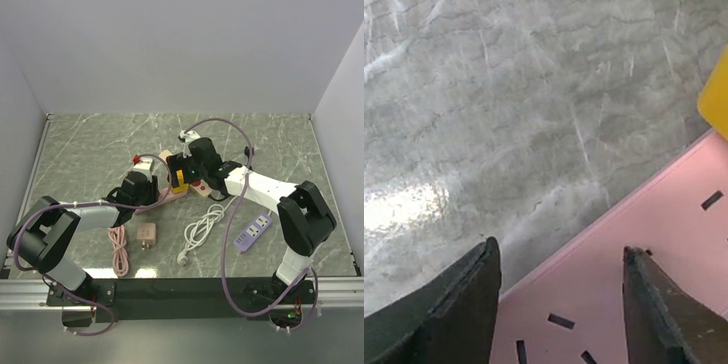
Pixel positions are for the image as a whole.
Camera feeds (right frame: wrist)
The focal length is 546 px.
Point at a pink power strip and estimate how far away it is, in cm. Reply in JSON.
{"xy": [695, 246], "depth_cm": 15.7}
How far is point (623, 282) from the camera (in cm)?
15.4
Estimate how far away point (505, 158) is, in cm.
17.9
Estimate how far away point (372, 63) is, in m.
0.17
